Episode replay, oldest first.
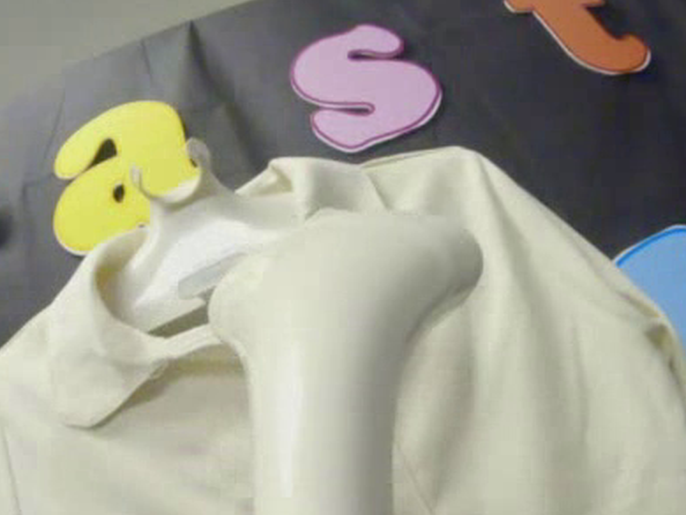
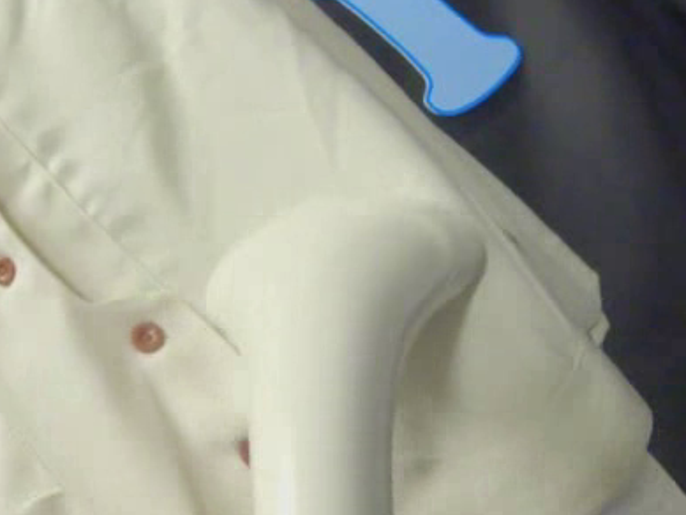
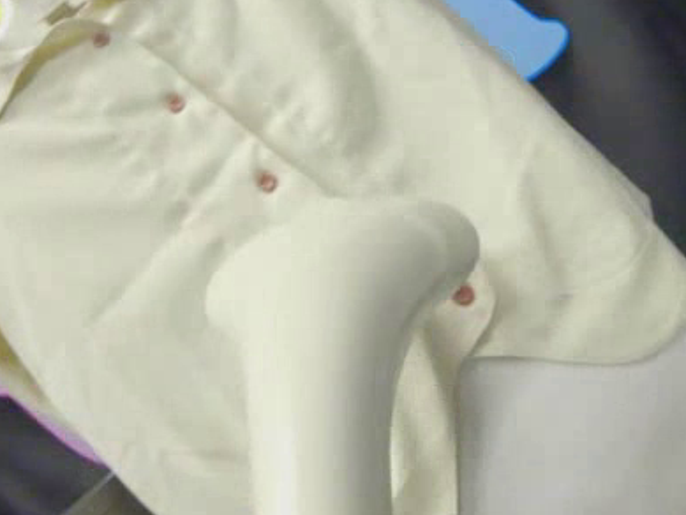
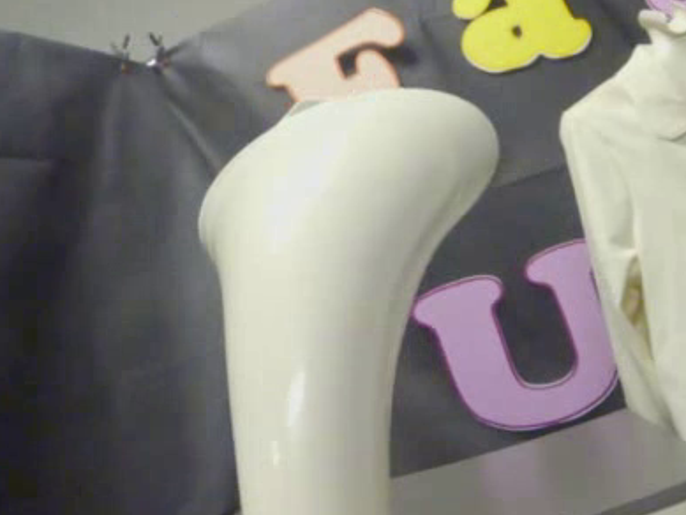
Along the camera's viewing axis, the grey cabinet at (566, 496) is 37.0 cm out.
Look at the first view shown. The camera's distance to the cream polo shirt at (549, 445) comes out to 27.1 cm.
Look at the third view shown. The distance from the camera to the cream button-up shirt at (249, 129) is 37.8 cm.
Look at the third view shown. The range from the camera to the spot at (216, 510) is 32.8 cm.
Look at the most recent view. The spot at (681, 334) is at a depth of 46.5 cm.
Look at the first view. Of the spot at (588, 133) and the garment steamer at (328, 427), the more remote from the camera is the spot at (588, 133).
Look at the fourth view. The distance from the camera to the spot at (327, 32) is 103.8 cm.
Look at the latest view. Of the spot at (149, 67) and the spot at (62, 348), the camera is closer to the spot at (62, 348).
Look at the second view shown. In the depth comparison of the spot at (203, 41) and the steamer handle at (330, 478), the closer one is the steamer handle at (330, 478).
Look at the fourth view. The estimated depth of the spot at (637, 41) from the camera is 87.4 cm.
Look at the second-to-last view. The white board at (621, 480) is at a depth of 31.2 cm.
